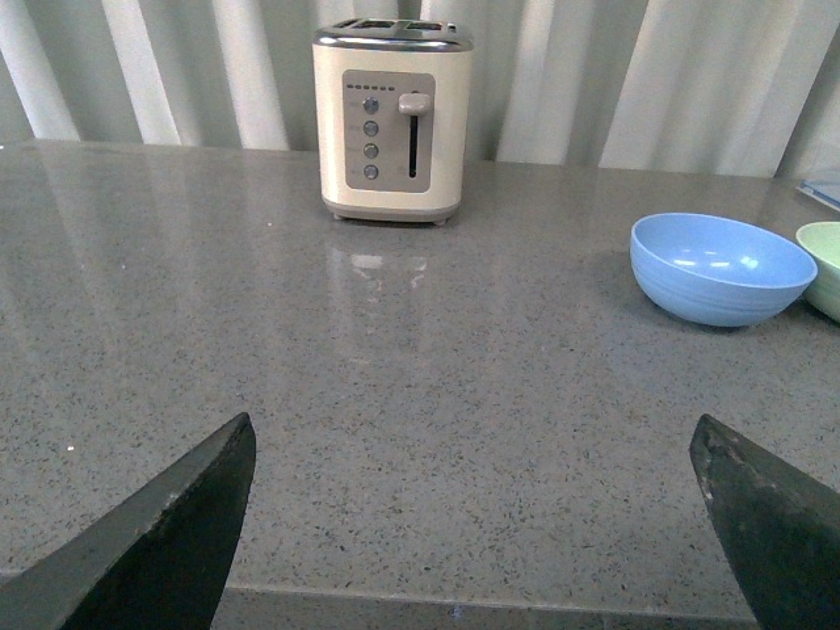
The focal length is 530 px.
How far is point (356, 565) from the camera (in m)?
0.234
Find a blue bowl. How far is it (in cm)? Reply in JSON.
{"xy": [710, 285], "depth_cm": 36.0}
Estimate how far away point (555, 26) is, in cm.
68.5
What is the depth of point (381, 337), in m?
0.382
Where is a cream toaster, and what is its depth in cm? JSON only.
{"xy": [391, 78], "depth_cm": 46.2}
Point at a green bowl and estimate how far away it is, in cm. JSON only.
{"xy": [818, 239], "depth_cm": 46.4}
